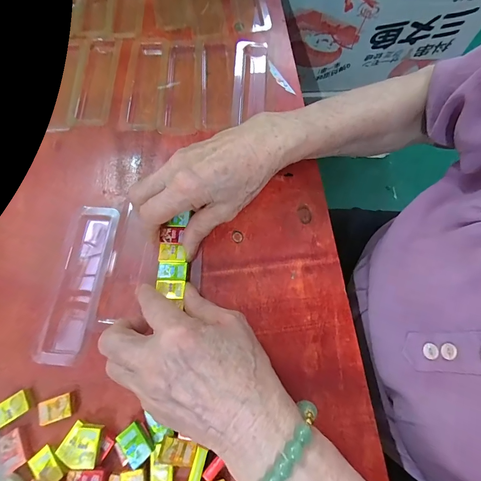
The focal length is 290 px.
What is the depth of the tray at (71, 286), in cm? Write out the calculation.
Opposite edges: (103, 206), (54, 366)
Actual size ≈ 15.2 cm
Size in the image = sqrt((103 - 54)^2 + (366 - 206)^2) = 167 px
Depth = focal length * actual size / size in the image = 290 * 15.2 / 167 = 26.4 cm
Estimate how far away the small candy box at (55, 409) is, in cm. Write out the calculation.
Opposite edges: (38, 416), (72, 403)
Actual size ≈ 2.9 cm
Size in the image = sqrt((72 - 38)^2 + (416 - 403)^2) = 36 px
Depth = focal length * actual size / size in the image = 290 * 2.9 / 36 = 23.4 cm
